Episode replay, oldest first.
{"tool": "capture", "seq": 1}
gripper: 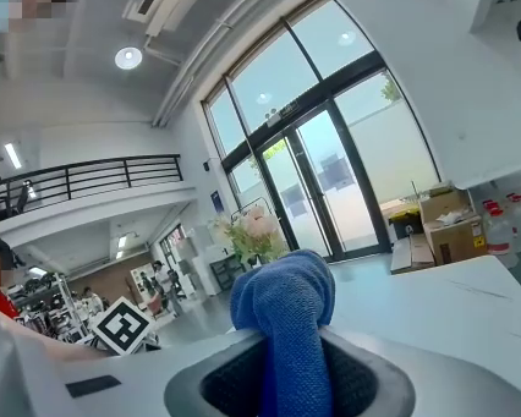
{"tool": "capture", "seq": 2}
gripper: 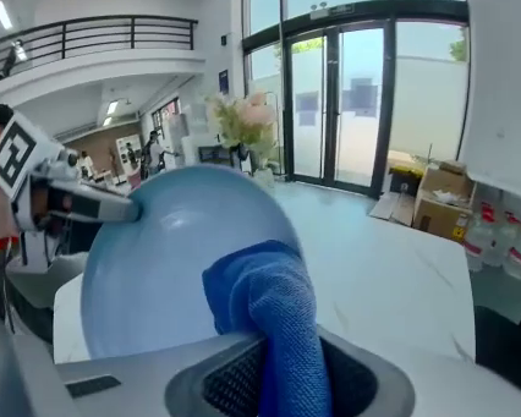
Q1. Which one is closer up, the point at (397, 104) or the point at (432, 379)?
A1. The point at (432, 379)

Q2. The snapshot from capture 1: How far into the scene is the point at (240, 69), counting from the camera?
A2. Around 3.47 metres

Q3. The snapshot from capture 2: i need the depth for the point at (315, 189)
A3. Around 2.85 metres

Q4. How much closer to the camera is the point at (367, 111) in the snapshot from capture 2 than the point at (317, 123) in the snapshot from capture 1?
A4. 0.59 metres

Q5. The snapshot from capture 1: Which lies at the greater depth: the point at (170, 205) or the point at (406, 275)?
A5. The point at (170, 205)

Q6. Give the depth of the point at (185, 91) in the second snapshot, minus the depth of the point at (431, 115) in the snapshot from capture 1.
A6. 2.84 metres

